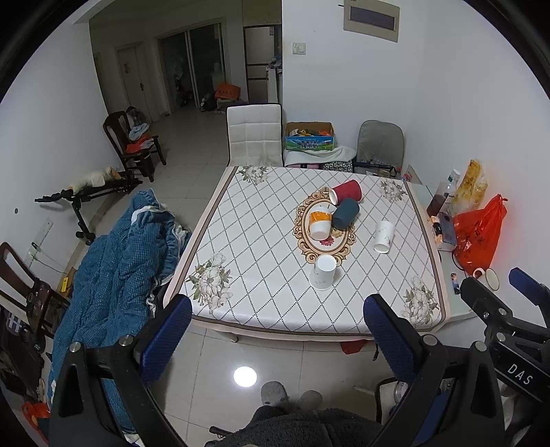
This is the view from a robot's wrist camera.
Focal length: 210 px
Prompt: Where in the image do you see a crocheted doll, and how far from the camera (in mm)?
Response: I don't see a crocheted doll.

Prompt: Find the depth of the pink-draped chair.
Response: I can't spot any pink-draped chair.

Prompt: Check whether the point at (228,151) lies at a greater depth than the point at (389,107).
Response: Yep

Prompt: Find a red cup. Give the pixel, then the depth in mm.
Response: (346,191), 716mm

Prompt: What's the depth of the white chair in this frame?
Response: 1388mm or so.

Prompt: what depth is the point at (280,161) at
Response: Roughly 1483mm from the viewpoint.

Prompt: Locate the dark teal cup and estimate the distance from the camera (mm).
Response: (346,214), 654mm

